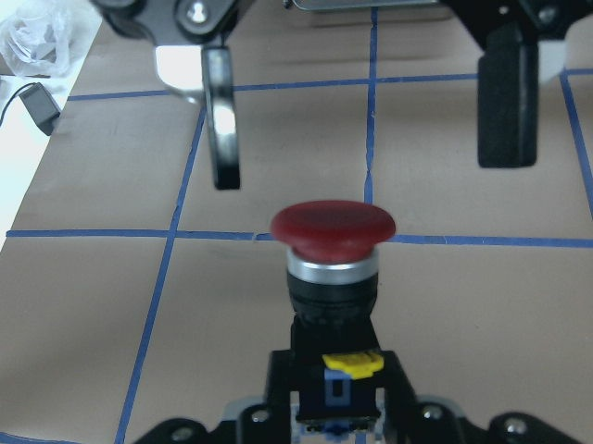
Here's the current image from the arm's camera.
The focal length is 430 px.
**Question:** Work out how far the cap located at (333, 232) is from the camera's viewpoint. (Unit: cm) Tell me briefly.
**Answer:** The camera is separated from the cap located at (333, 232) by 11.7 cm.

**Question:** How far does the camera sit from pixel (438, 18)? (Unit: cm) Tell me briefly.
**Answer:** The camera is separated from pixel (438, 18) by 62.8 cm.

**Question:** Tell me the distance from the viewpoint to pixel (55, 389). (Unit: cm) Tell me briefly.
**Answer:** From where the picture was taken, pixel (55, 389) is about 46.5 cm away.

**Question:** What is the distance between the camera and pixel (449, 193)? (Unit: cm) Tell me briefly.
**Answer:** The camera is separated from pixel (449, 193) by 49.5 cm.

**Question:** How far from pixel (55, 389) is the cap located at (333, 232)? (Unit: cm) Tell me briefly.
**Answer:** The Euclidean distance from the cap located at (333, 232) to pixel (55, 389) measures 48.0 cm.

